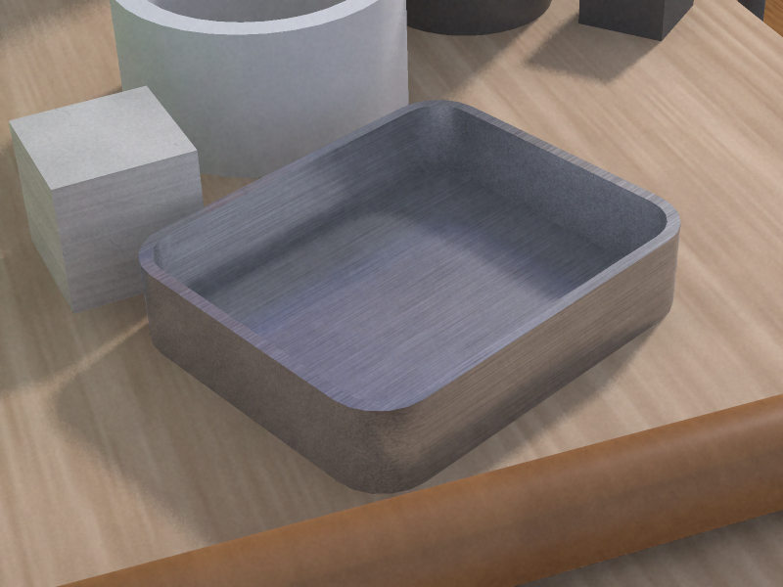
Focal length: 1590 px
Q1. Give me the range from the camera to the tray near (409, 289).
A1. 0.427 m

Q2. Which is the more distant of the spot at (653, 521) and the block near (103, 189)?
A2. the block near (103, 189)

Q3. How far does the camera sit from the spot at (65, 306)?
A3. 0.430 m

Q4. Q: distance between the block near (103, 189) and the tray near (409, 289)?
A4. 0.085 m

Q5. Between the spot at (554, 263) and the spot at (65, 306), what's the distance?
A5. 0.133 m

